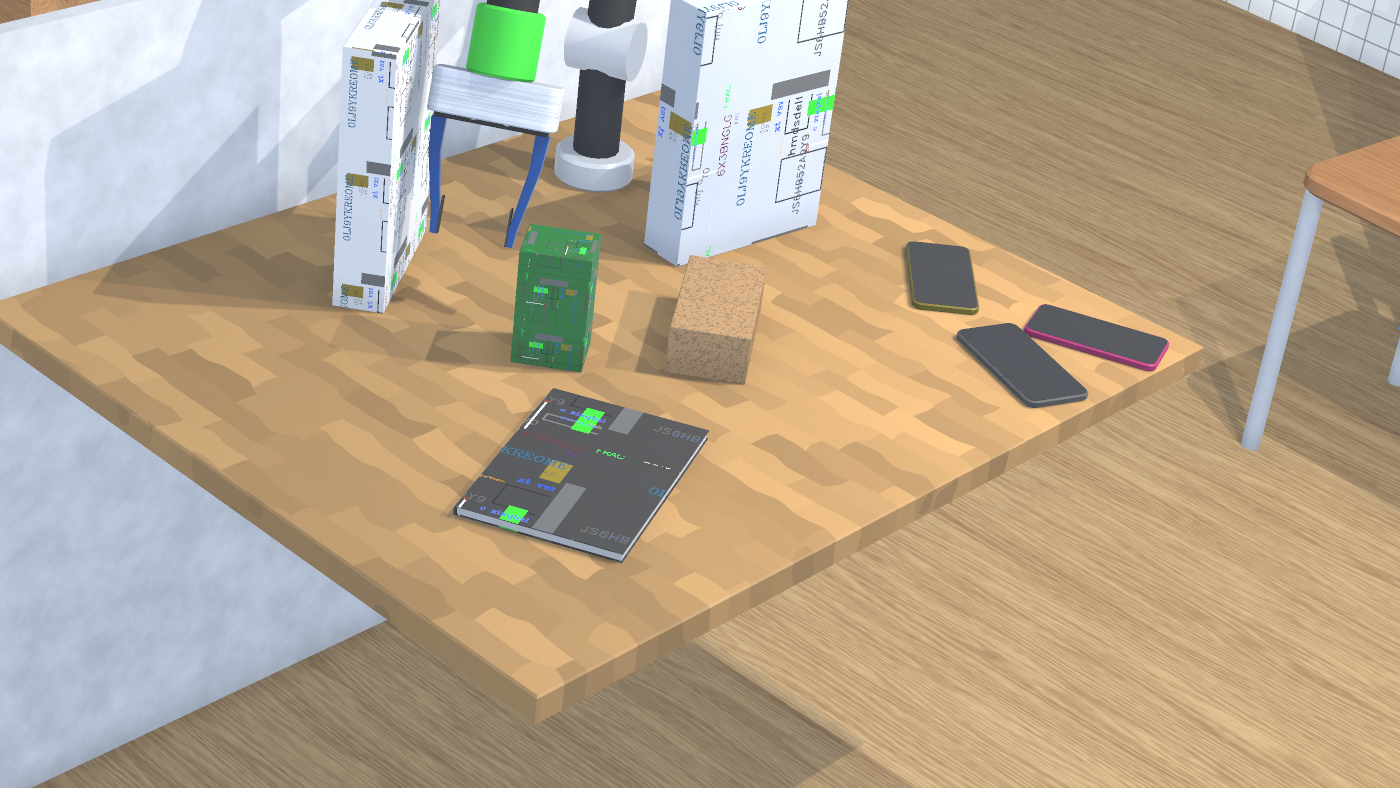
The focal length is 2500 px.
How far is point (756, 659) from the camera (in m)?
3.20
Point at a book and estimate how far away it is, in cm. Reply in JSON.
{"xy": [583, 475], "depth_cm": 230.2}
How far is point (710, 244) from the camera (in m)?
2.72
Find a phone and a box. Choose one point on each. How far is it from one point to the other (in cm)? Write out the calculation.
Phone: at (1022, 365), depth ≈ 257.9 cm
Box: at (555, 297), depth ≈ 244.5 cm
Gap in the image plane ≈ 47.8 cm
Depth gap = 257.9 - 244.5 = 13.4 cm
Straight-line distance = √(gap in the image plane² + depth gap²) = √(47.8² + 13.4²) = 49.6 cm
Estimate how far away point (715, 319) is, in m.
2.50
